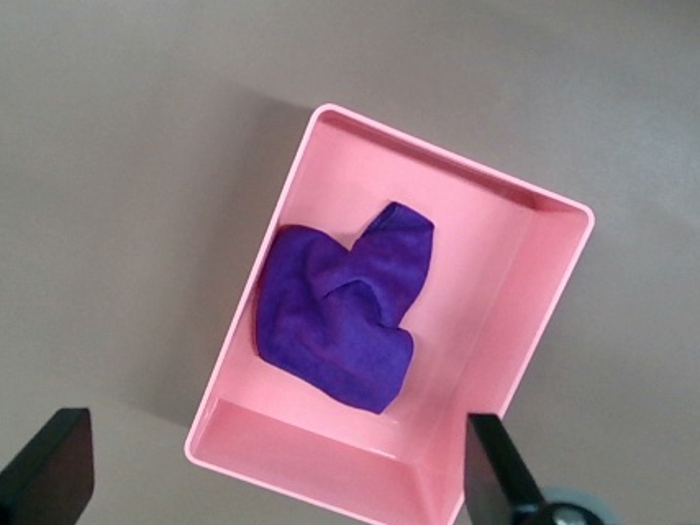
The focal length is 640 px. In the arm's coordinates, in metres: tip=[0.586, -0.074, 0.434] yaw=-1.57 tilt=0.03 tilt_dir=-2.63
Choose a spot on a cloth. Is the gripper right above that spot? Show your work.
Cloth: at (335, 302)
Spot straight below the gripper: (305, 193)
Error right in the image ≈ 0.027 m
Error up in the image ≈ -0.096 m
Image right, in the arm's axes = (cos(yaw), sin(yaw)) = (cos(-1.57), sin(-1.57)) = (0.001, -1.000)
Image up, in the arm's axes = (-sin(yaw), cos(yaw)) = (1.000, 0.001)
Move = error right × image right + error up × image up = 0.027 × (0.001, -1.000) + (-0.096) × (1.000, 0.001) = (-0.096, -0.027) m
New position = tip + move = (0.586, -0.074) + (-0.096, -0.027) = (0.490, -0.101) m
Distance to move = √((-0.096)² + (-0.027)²) = 0.100 m
Lined up (within 0.02 m)? 0.100 ≥ 0.02, so no
